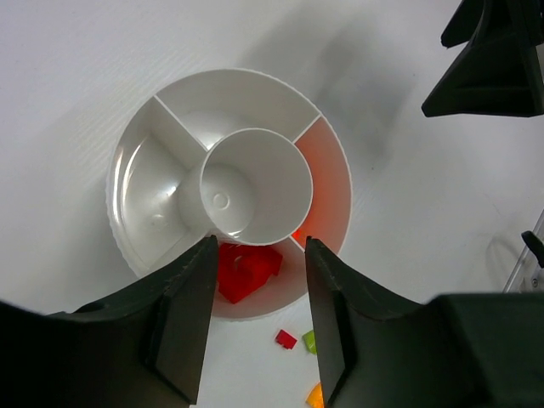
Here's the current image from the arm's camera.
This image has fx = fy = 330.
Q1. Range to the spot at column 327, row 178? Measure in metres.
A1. 0.242 m

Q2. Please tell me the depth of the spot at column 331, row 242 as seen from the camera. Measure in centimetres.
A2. 22.5 cm

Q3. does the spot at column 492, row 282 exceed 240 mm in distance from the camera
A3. yes

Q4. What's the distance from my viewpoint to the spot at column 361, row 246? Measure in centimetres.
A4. 33.3 cm

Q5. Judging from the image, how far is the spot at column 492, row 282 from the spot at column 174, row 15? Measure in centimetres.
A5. 44.9 cm

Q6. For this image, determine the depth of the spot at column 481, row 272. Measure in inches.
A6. 15.5 in

